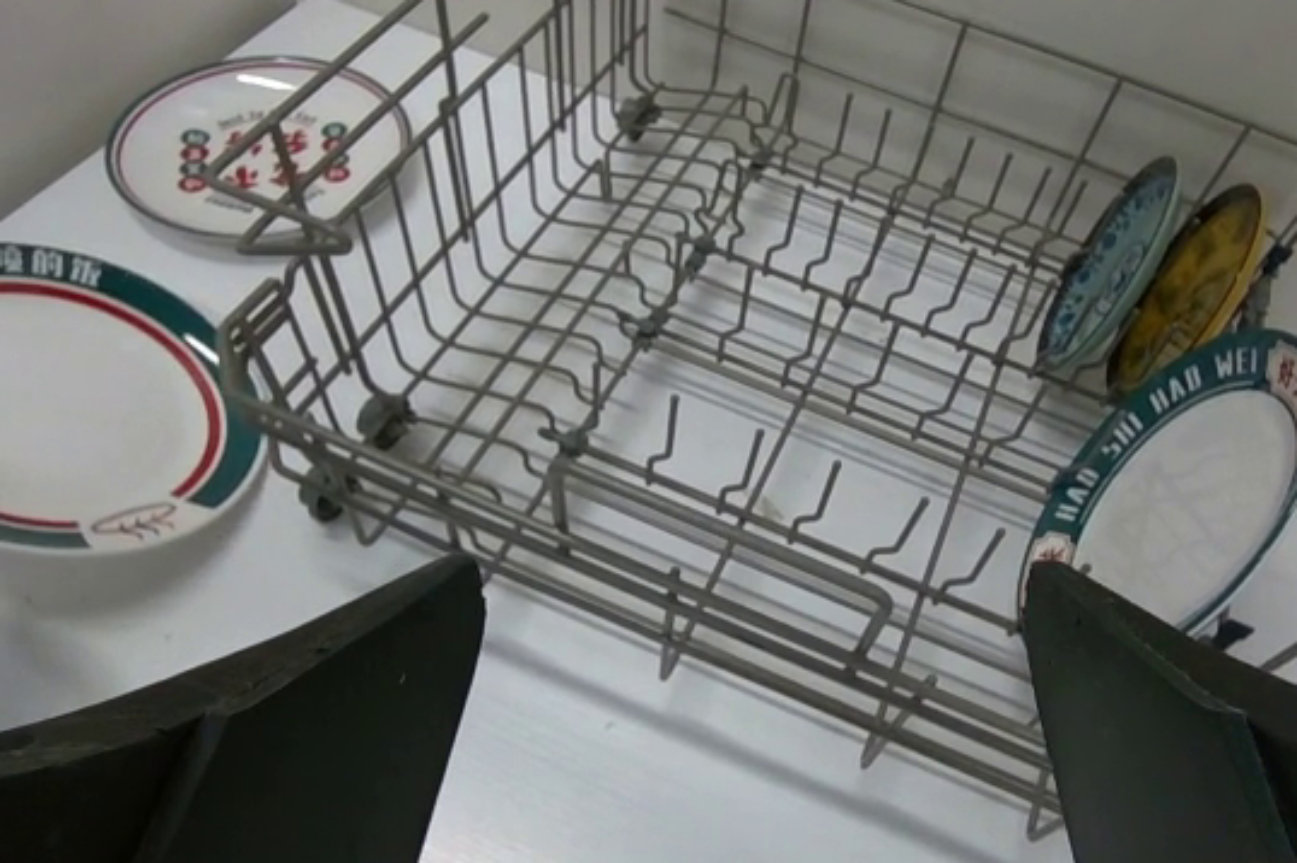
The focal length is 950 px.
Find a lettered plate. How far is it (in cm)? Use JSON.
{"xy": [124, 454], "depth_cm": 53.8}
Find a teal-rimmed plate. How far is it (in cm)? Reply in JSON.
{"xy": [1114, 292], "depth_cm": 58.6}
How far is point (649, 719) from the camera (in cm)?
50.0
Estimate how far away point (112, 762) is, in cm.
7.0
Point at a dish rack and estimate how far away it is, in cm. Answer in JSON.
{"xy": [671, 333], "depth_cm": 62.3}
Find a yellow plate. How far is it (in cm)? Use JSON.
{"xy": [1206, 273], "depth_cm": 60.1}
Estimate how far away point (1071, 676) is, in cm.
12.5
